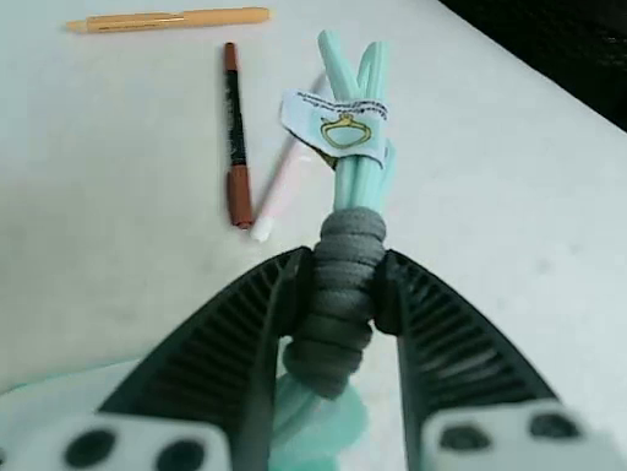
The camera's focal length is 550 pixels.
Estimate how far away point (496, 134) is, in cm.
41.9
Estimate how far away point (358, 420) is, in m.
0.33
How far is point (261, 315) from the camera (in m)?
0.11
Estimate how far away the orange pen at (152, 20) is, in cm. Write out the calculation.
Physical span: about 13.8 cm
Edge pixels: (66, 26), (270, 14)
Span in pixels = sqrt((270 - 66)^2 + (26 - 14)^2) = 204 px
Depth = focal length * physical span / span in pixels = 550 * 13.8 / 204 = 37.2 cm
